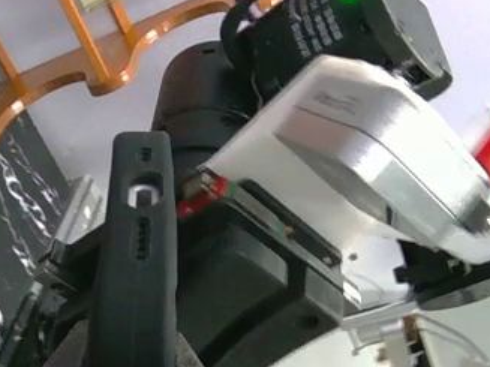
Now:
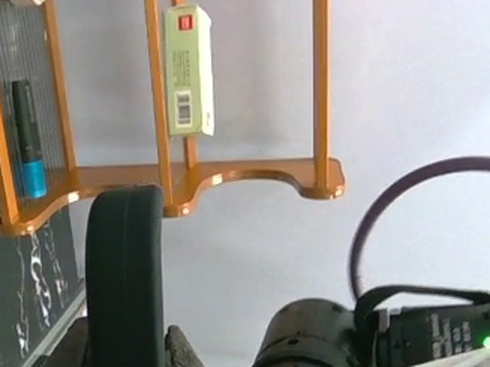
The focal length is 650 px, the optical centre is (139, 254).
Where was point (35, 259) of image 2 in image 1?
[10, 179]
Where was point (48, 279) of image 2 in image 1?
[32, 193]
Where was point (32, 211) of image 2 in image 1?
out of view
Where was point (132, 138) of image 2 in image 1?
[65, 23]
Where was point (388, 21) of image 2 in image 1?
out of view
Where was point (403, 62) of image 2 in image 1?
out of view
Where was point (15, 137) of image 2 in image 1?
out of view
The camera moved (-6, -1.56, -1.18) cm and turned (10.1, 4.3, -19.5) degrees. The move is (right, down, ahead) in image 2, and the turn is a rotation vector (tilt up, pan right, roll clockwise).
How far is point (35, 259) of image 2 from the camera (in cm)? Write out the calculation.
In image 1: (10, 179)
Lens distortion: small
Without the rotation = (10, 179) rotated by (-10.1, -4.3, 19.5) degrees = (-26, 244)
Parallax in x = -26 - 35 = -61 px
Pixels from centre = -26 - 139 = -165 px
Depth = (focal length * move right - pixels from centre * move ahead) / parallax = (650 * (-6) - (-165) * (-1.18)) / (-61) = (-3900 - 194.7) / (-61) = -4094.7 / (-61) = 67.1 cm
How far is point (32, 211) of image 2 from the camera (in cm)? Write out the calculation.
In image 1: out of view, so can't triangulate
Estimated depth ~ 59.4 cm
